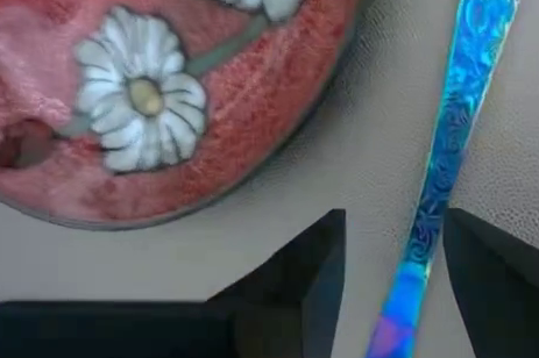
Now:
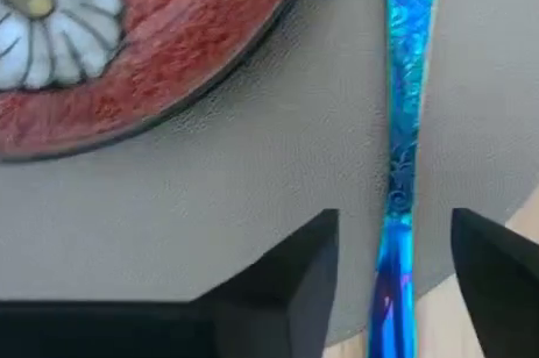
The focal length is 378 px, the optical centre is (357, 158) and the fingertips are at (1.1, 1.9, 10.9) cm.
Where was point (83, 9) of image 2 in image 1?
[180, 106]
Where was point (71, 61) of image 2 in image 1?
[171, 146]
